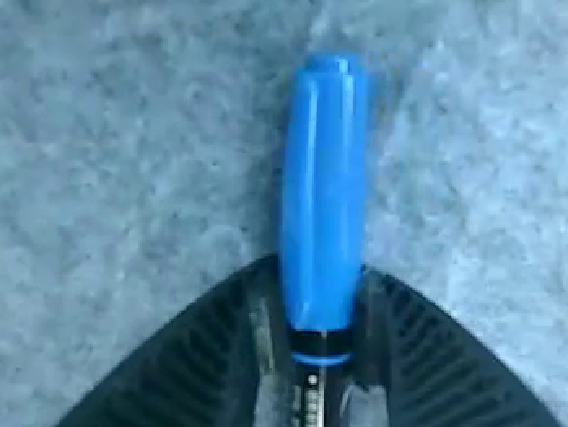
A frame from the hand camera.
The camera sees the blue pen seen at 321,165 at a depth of ten centimetres.
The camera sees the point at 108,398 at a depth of ten centimetres.
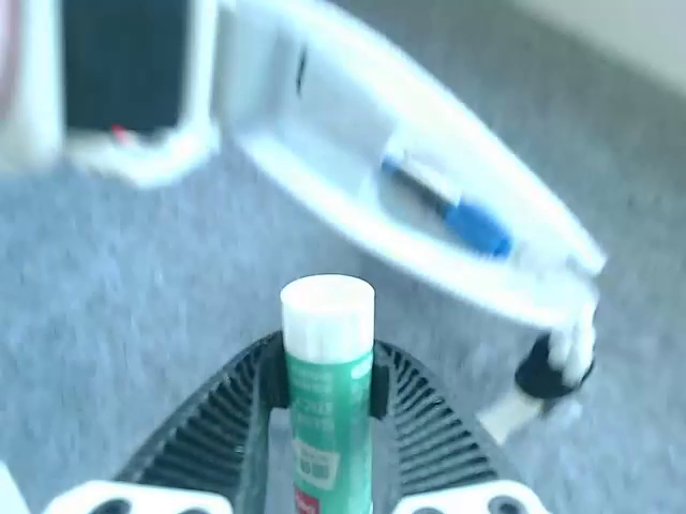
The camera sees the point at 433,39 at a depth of forty-two centimetres.
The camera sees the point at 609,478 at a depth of twenty-three centimetres.
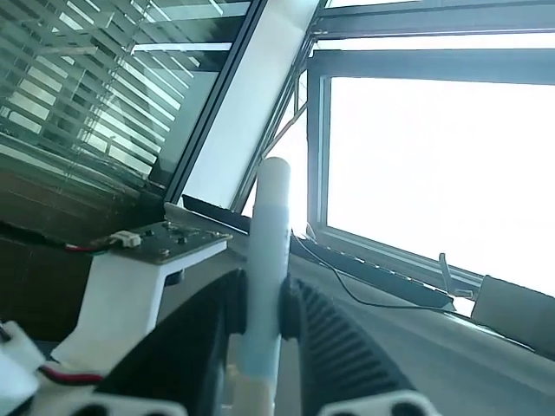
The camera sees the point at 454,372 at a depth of forty centimetres.
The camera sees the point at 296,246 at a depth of fifty-three centimetres.
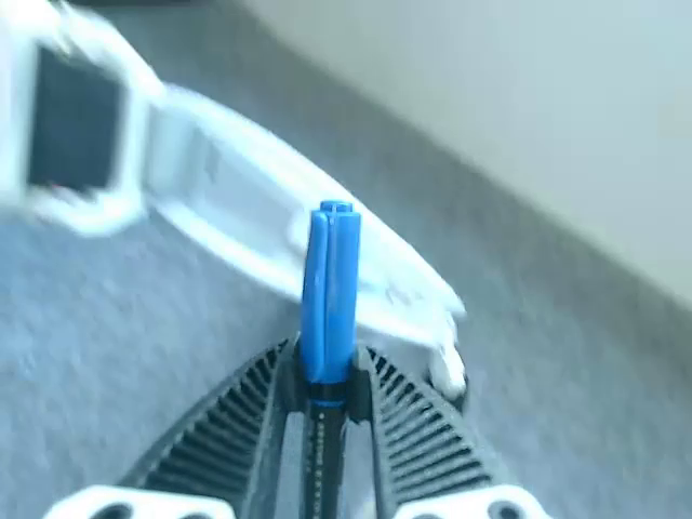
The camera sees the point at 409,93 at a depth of fifty centimetres.
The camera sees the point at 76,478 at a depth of twenty-four centimetres.
